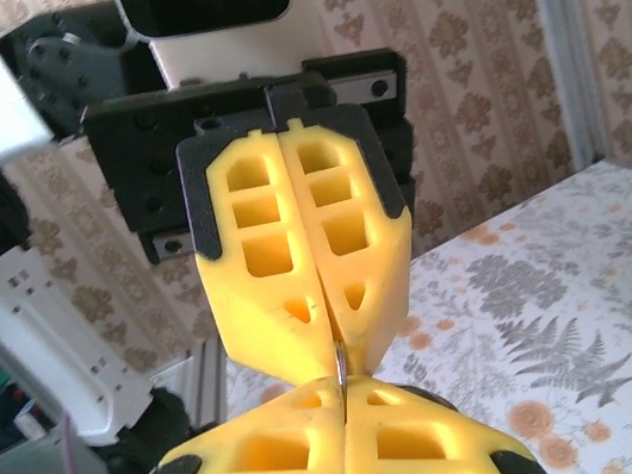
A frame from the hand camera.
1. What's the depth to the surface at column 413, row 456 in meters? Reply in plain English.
It's 0.074 m away.
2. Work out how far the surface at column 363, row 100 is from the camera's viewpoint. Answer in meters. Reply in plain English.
I'd say 0.155 m.
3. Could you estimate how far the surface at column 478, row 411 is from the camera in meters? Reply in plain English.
It's 0.468 m away.
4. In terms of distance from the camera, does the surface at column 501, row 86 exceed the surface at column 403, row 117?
yes
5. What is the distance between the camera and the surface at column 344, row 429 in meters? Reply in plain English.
About 0.071 m from the camera.
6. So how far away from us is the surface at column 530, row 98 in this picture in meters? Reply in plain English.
Roughly 0.777 m from the viewpoint.
